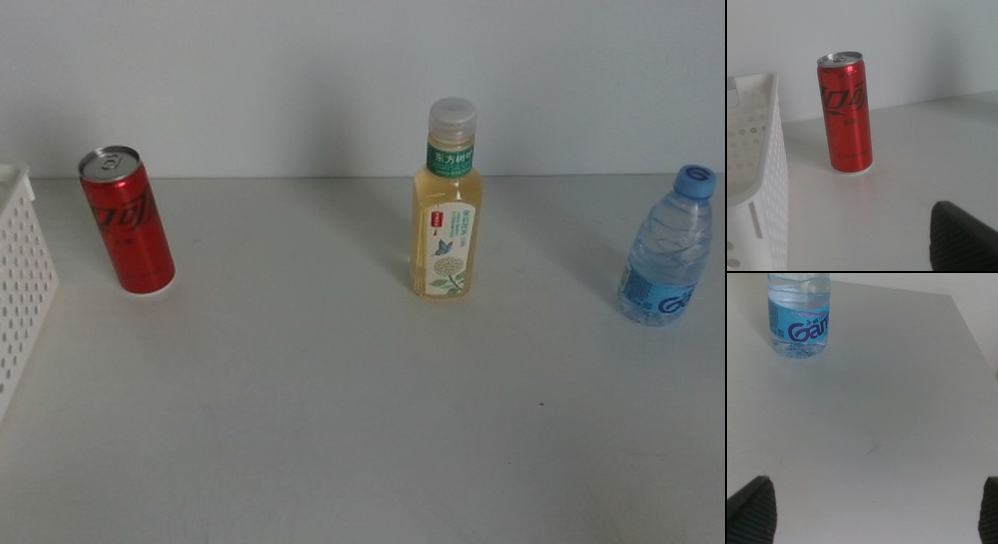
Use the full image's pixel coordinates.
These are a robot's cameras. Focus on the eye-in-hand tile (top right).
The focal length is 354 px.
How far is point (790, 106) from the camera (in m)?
0.640
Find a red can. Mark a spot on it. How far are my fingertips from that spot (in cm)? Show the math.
Where the fingertips would meet: pixel (829, 228), depth ≈ 11.9 cm
Red can: pixel (843, 112), depth ≈ 40.8 cm
Ahead = object depth − fingertip depth = 40.8 − 11.9 = 28.9 cm
Right of the fingertips ≈ 2.6 cm
Down from the fingertips ≈ -6.4 cm
Distance = √(ahead² + right² + down²) = √(28.9² + 2.6² + (-6.4)²) = 29.7 cm
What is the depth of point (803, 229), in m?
0.375
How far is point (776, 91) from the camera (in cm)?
35.7
